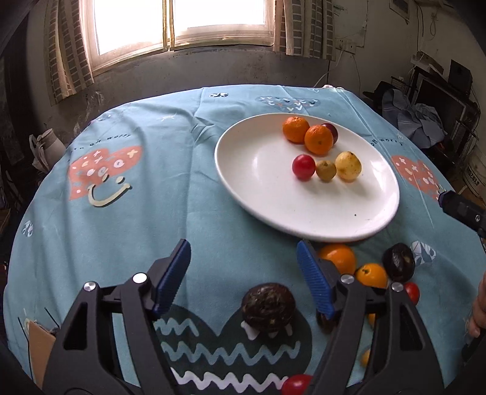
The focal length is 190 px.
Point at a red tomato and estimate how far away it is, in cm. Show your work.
Pixel: (302, 165)
Edge pixels: (295, 158), (312, 175)
Span in the image = √((312 - 295)² + (175 - 158)²) = 24 px
Actual span ≈ 2.9 cm
Depth = focal length · actual span / span in the image = 190 · 2.9 / 24 = 23.0 cm
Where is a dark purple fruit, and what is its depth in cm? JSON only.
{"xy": [269, 305], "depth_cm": 12.1}
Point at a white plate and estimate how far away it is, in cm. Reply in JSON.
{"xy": [254, 155], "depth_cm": 26.1}
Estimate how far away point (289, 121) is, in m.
0.277
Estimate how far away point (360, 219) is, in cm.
18.3
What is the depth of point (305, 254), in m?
0.103
